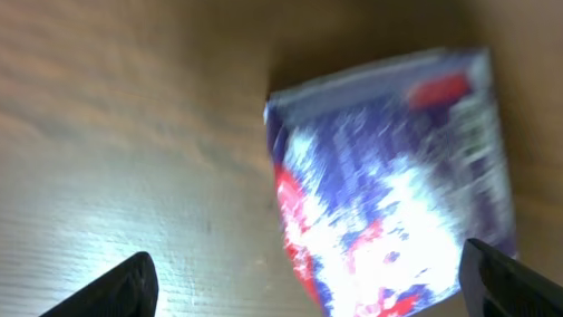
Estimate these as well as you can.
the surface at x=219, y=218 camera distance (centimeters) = 22.2
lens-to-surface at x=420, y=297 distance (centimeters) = 20.0
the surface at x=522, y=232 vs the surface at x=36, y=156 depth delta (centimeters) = 8.6
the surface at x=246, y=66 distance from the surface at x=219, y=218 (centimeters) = 9.2
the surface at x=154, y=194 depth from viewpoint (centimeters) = 21.1
